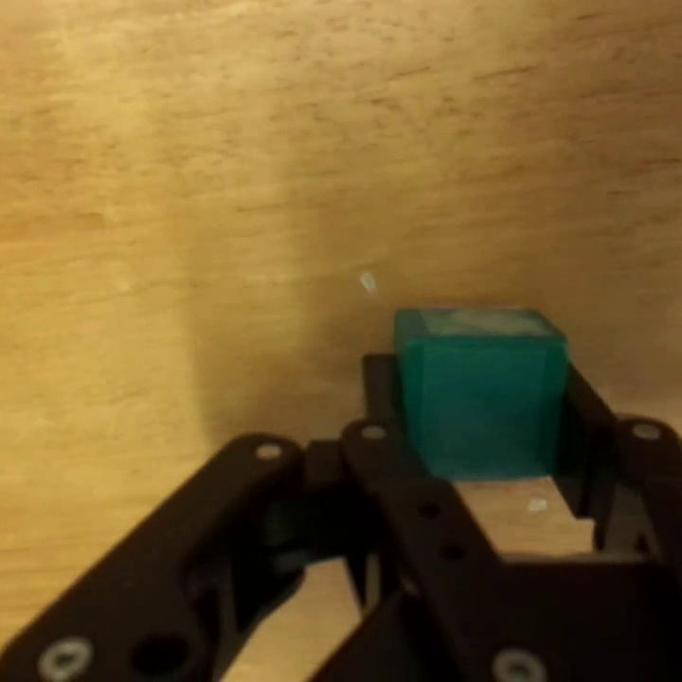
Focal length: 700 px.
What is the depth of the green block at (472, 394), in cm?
14.5
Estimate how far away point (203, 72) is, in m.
0.154
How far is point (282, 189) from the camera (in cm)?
16.2
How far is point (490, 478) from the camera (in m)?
0.149
